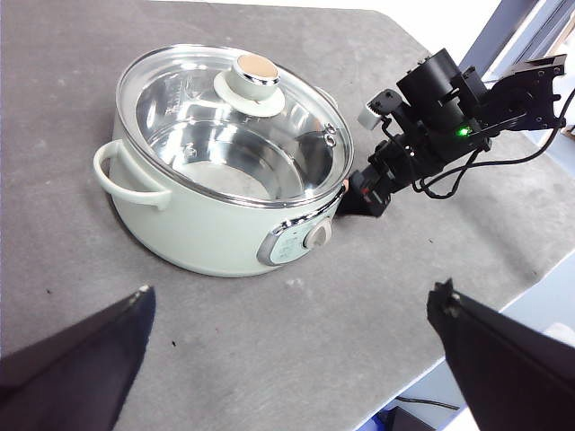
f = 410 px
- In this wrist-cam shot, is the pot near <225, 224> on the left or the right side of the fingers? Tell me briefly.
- Easy: left.
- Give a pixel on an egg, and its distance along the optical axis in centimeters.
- I can't tell, because I don't see any egg.
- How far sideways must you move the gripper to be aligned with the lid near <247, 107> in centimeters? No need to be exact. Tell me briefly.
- Roughly 4 centimetres to the left for the lid near <247, 107>.
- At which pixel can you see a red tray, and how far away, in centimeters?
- The camera can't see the red tray from here.
